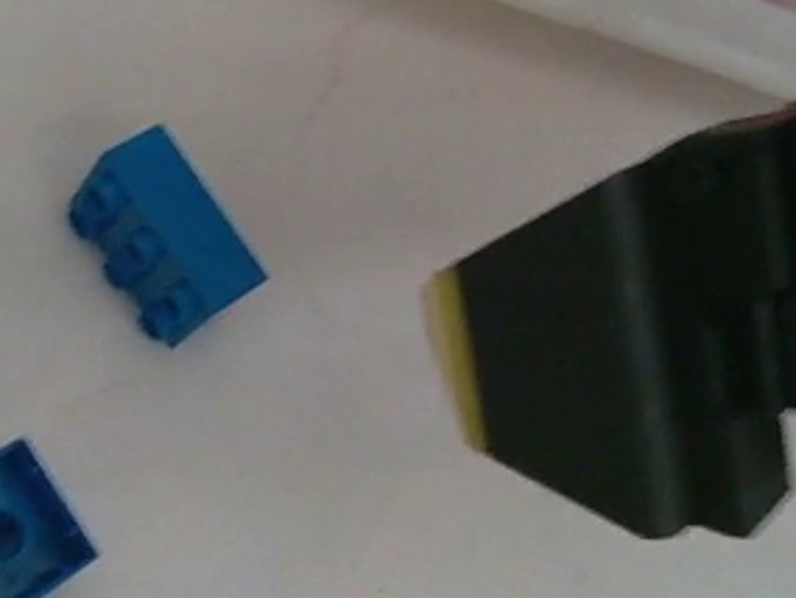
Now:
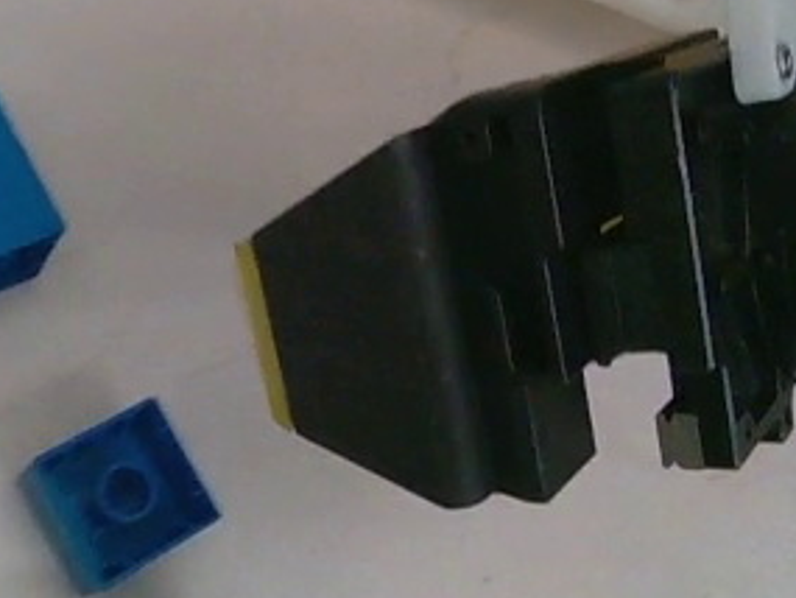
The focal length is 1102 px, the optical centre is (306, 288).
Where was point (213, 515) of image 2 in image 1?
[91, 555]
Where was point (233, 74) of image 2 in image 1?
[102, 86]
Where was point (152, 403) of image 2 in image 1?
[21, 444]
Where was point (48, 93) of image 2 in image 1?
out of view
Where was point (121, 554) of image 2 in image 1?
out of view
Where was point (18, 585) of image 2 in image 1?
out of view
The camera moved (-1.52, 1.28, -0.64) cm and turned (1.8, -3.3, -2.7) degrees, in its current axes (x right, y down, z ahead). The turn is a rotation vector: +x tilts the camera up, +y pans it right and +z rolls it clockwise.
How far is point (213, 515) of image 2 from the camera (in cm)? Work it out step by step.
Same point in image 1: (91, 555)
Lens distortion: small
With the camera's turn undone = (91, 555) rotated by (-1.8, 3.3, 2.7) degrees = (142, 580)
Disparity in x = 142 − 213 = -71 px
Pixels from centre = 142 − 306 = -164 px
Depth = (focal length × move right − pixels from centre × move ahead) / disparity = (1102 × (-1.52) − (-164) × (-0.64)) / (-71) = (-1675.04 − 104.96) / (-71) = -1780 / (-71) = 25.1 cm
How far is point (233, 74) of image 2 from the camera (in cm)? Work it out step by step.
Same point in image 1: (102, 86)
Lens distortion: small
With the camera's turn undone = (102, 86) rotated by (-1.8, 3.3, 2.7) degrees = (177, 115)
Disparity in x = 177 − 233 = -56 px
Pixels from centre = 177 − 306 = -129 px
Depth = (focal length × move right − pixels from centre × move ahead) / disparity = (1102 × (-1.52) − (-129) × (-0.64)) / (-56) = (-1675.04 − 82.56) / (-56) = -1757.6 / (-56) = 31.4 cm
